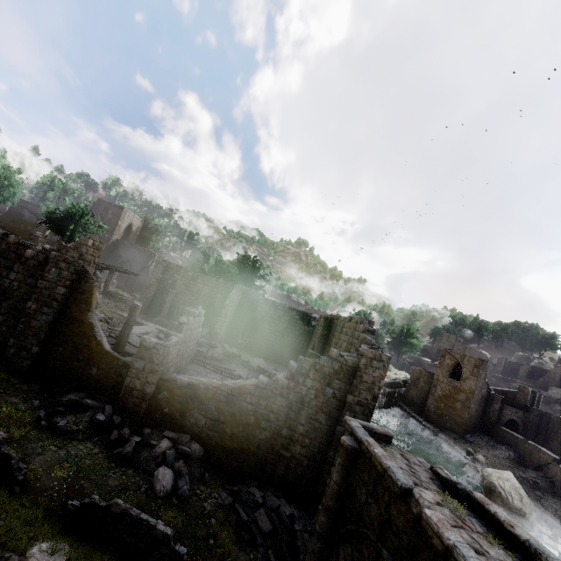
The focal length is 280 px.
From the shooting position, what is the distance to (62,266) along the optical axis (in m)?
13.2

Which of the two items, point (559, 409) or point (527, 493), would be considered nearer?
point (527, 493)

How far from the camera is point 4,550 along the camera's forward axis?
6.17m

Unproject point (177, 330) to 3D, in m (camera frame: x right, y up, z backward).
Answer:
(-5.54, -2.66, -15.09)

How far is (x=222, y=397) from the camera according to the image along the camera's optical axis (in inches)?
511

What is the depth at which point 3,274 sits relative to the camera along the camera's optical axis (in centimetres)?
1341

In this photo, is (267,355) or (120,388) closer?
(120,388)

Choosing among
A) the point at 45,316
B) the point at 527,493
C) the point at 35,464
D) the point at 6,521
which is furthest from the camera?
the point at 527,493

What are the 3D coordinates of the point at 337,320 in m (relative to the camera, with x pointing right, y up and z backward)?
(4.33, -3.01, -21.16)

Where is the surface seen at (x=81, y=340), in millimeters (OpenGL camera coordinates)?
(-9251, -2798, -13070)

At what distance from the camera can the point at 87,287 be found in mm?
13367

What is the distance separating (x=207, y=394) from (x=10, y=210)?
46.1 meters

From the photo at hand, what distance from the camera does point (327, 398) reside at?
13.0 metres

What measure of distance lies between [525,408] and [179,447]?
53846mm

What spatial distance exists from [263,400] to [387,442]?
5758 millimetres

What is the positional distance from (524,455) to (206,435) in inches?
1635

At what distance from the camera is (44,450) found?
30.5ft

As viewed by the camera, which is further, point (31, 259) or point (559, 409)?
point (559, 409)

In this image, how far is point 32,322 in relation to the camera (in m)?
12.9

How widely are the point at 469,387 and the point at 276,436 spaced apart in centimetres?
4017

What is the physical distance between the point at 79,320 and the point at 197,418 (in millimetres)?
7205

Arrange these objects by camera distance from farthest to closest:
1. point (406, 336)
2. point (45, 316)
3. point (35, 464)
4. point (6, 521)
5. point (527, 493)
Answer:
1. point (406, 336)
2. point (527, 493)
3. point (45, 316)
4. point (35, 464)
5. point (6, 521)

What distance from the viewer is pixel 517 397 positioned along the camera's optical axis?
145 feet
